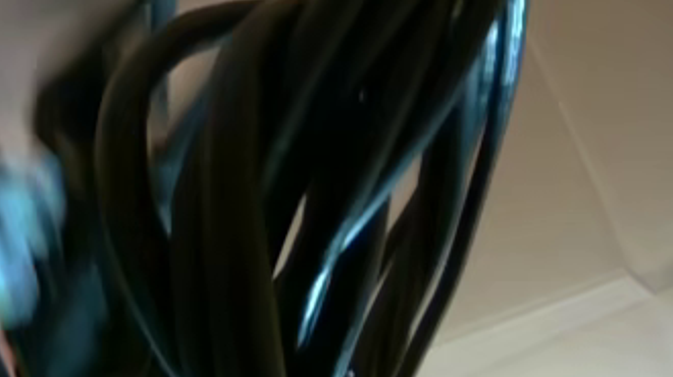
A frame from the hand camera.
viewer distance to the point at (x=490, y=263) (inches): 36.2
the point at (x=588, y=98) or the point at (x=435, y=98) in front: point at (x=435, y=98)
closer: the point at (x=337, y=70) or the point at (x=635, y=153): point at (x=337, y=70)
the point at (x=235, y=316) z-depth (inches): 2.9
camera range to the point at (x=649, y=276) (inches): 34.8
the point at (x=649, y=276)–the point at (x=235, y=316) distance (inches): 36.2
